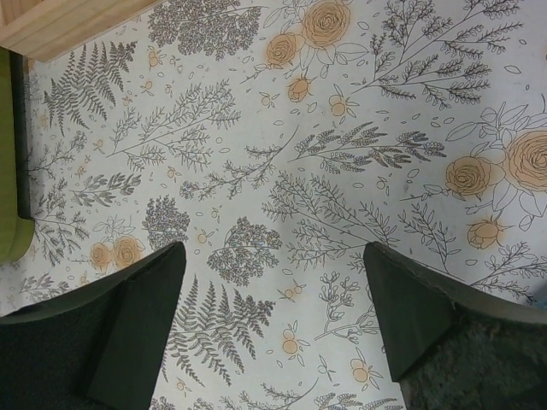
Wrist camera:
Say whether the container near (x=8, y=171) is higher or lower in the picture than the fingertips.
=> In the picture, the container near (x=8, y=171) appears higher than the fingertips.
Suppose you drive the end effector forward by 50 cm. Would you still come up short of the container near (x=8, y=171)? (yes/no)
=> no
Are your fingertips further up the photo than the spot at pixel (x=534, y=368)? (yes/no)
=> Yes.
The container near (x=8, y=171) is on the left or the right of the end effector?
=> Easy: left.
